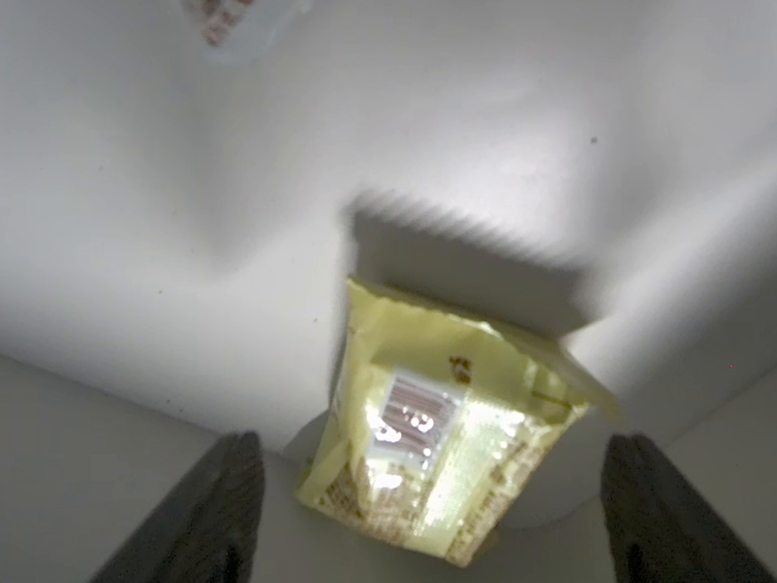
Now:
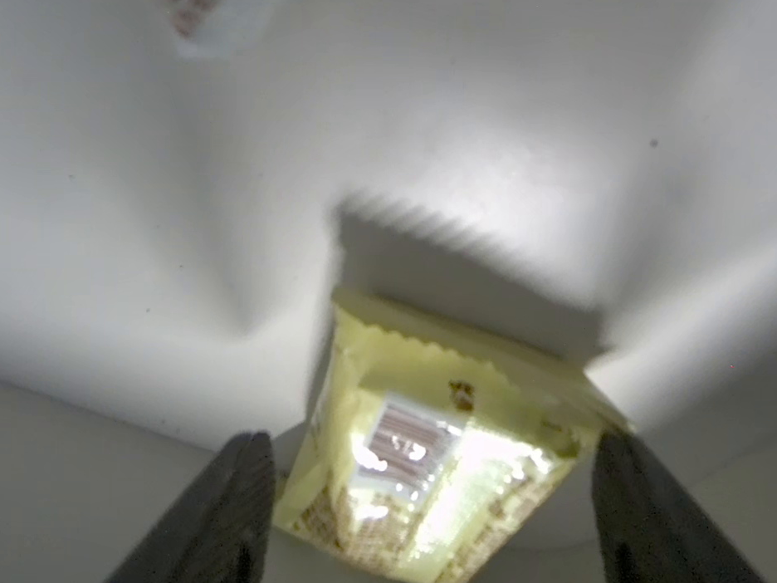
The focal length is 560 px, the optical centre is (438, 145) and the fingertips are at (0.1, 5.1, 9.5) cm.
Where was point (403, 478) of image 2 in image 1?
[414, 448]
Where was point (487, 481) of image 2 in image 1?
[487, 447]
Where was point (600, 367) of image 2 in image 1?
[579, 339]
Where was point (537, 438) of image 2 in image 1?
[528, 407]
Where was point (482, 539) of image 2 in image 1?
[487, 505]
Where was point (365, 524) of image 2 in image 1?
[382, 493]
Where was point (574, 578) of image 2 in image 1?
[575, 551]
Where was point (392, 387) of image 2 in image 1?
[399, 363]
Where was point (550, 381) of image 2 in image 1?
[536, 355]
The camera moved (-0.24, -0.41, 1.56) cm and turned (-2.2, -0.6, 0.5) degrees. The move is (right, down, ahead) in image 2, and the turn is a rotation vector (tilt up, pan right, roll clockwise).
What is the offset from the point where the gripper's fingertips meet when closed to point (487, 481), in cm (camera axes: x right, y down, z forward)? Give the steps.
Same point in image 1: (487, 447)
Lens distortion: small
Corrected for the turn = (487, 447) rotated by (2.2, 0.6, -0.5) degrees = (494, 420)
Disparity in y = 420 − 481 = -61 px
Pixels from centre = 420 − 145 = 275 px
Depth = (focal length × move down − pixels from centre × move ahead) ÷ disparity = (560 × (-0.41) − 275 × 1.56) ÷ (-61) = (-229.6 − 429) ÷ (-61) = -658.6 ÷ (-61) = 10.8 cm
Right of the camera ≈ 1.0 cm
Down from the camera ≈ 6.1 cm
Offset = (right, down, depth) − fingertips = (1.0, 6.1, 10.8) − (0.1, 5.1, 9.5) = (0.9, 1.0, 1.3) cm
If I closed now, would that point be between the fingertips? maybe
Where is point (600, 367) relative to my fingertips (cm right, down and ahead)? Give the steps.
Same point in image 1: (579, 339)
Lens distortion: small
Corrected for the turn = (579, 339) rotated by (2.2, 0.6, -0.5) degrees = (585, 314)
Disparity in y = 314 − 367 = -53 px
Pixels from centre = 314 − 145 = 169 px
Depth = (focal length × move down − pixels from centre × move ahead) ÷ disparity = (560 × (-0.41) − 169 × 1.56) ÷ (-53) = (-229.6 − 263.64) ÷ (-53) = -493.24 ÷ (-53) = 9.3 cm
Right of the camera ≈ 2.7 cm
Down from the camera ≈ 3.5 cm
Offset = (right, down, depth) − fingertips = (2.7, 3.5, 9.3) − (0.1, 5.1, 9.5) = (2.6, -1.6, -0.2) cm
If I closed now, would that point be between the fingertips? maybe
